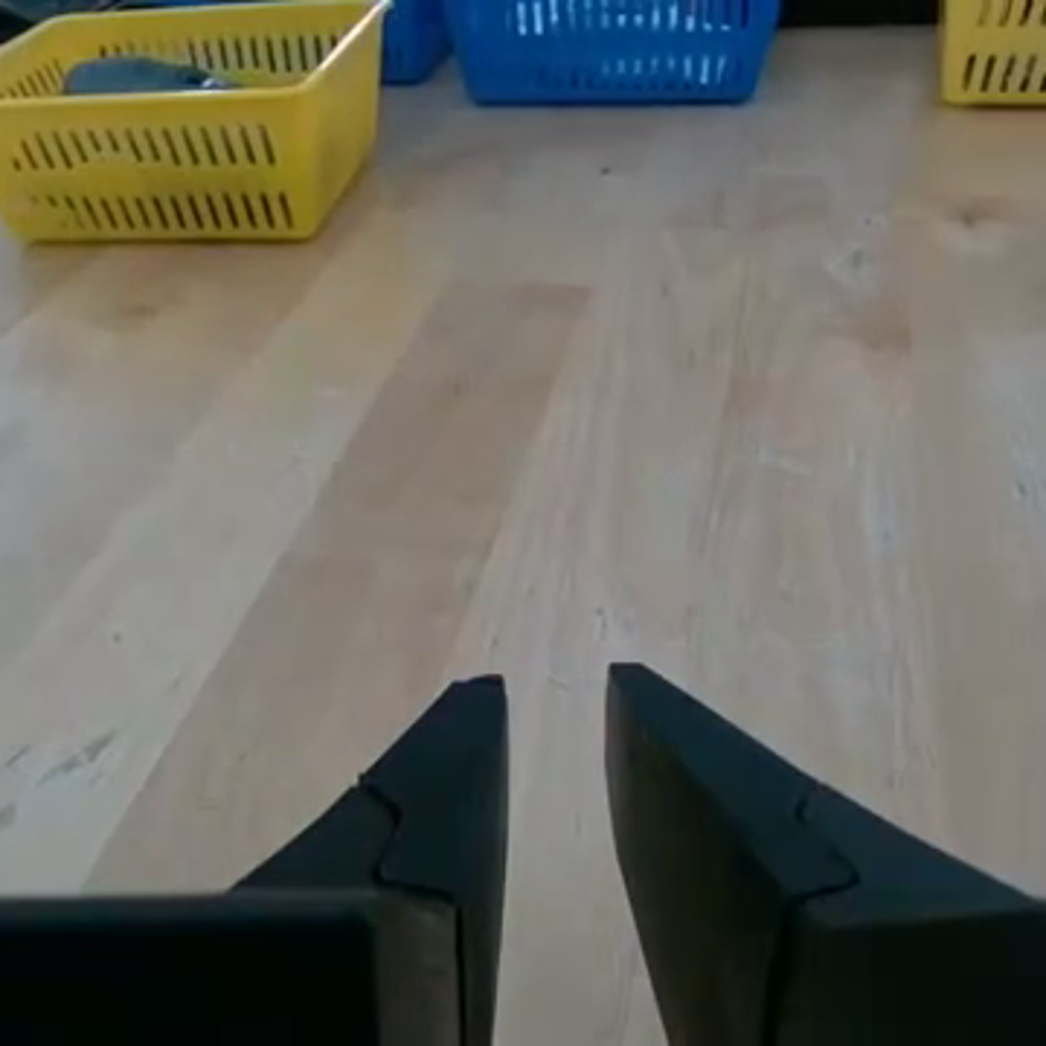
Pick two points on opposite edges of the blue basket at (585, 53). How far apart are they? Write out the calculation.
True span ≈ 13.0 cm
Edges: (457, 52), (762, 52)
Span in the image = 762 − 457 = 305 px
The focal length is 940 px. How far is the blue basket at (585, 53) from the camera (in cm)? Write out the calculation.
Distance = focal length × true span ÷ span in the image = 940 × 13.0 ÷ 305 = 40.1 cm
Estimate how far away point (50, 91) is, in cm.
38.6
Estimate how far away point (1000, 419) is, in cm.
23.1
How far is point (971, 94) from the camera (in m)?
0.371
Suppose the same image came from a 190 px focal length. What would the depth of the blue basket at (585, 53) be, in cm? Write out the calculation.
Distance = focal length × true span ÷ span in the image = 190 × 13.0 ÷ 305 = 8.1 cm
